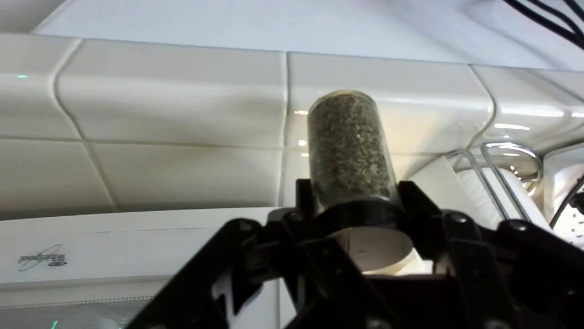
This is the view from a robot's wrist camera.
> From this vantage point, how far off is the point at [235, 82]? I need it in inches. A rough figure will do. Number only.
9
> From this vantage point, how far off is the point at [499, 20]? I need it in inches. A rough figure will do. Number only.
15
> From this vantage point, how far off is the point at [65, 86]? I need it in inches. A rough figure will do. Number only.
9
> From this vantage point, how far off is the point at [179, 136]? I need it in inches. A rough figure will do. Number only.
10
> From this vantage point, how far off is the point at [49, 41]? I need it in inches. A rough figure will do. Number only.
10
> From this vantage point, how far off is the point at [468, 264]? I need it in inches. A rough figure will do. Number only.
4
